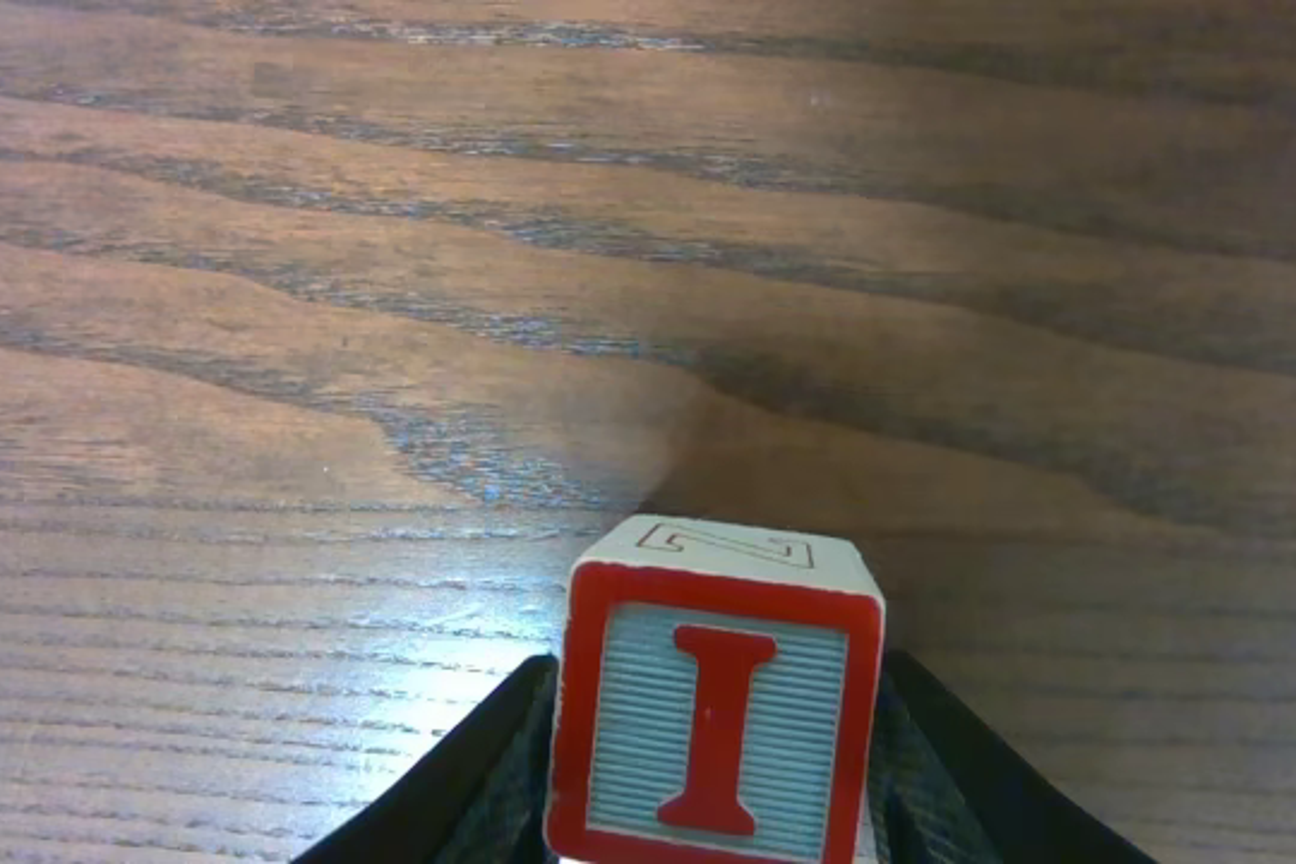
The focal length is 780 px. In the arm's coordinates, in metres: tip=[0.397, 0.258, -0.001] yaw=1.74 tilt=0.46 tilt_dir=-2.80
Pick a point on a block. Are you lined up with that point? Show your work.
Block: pixel (728, 613)
Where the gripper would land: (706, 714)
Offset right in the image: about 0.005 m
Offset up in the image: about 0.017 m
Image right, in the arm's axes = (cos(yaw), sin(yaw)) = (cos(1.74), sin(1.74)) = (-0.168, 0.986)
Image up, in the arm's axes = (-sin(yaw), cos(yaw)) = (-0.986, -0.168)
Move = offset right * image right + offset up * image up = 0.005 * (-0.168, 0.986) + 0.017 * (-0.986, -0.168) = (-0.018, 0.002) m
Target = tip + move = (0.397, 0.258) + (-0.018, 0.002) = (0.379, 0.260) m
Length of the move = sqrt((-0.018)^2 + 0.002^2) = 0.018 m
Lined up (within 0.02 m)? 0.018 < 0.02, so yes
